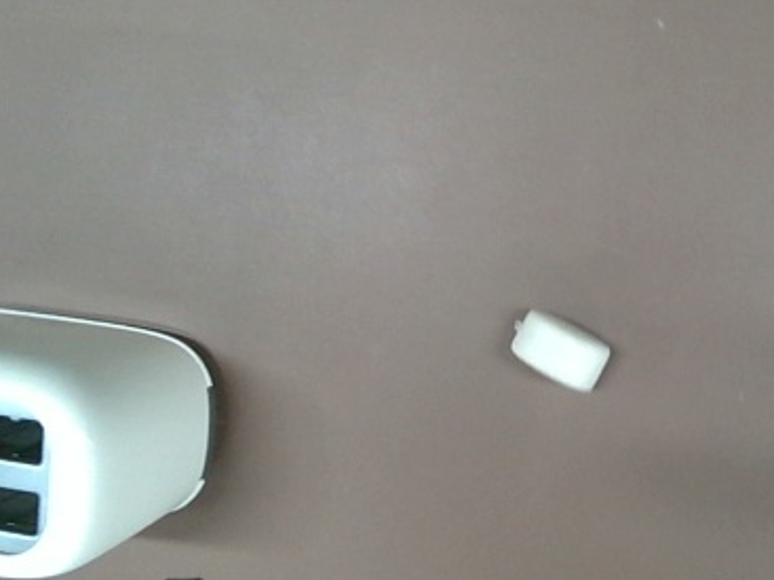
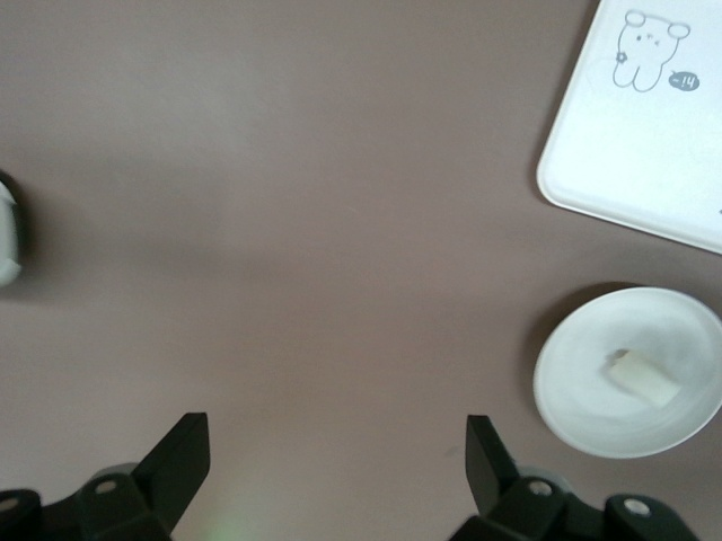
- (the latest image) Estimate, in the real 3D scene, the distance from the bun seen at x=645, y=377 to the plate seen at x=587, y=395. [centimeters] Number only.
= 6.6
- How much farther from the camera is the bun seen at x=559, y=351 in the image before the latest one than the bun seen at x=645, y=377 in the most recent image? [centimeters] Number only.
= 10.3
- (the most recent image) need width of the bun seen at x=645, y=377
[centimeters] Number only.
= 3.7
